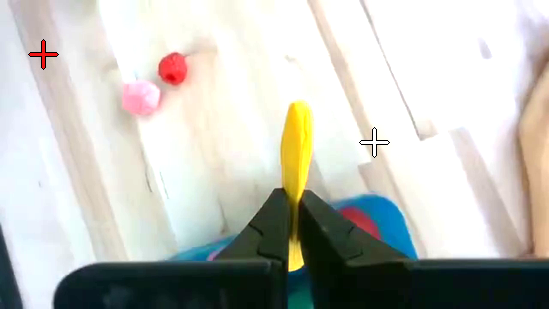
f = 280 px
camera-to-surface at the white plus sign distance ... 23 centimeters
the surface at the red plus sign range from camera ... 25 centimeters
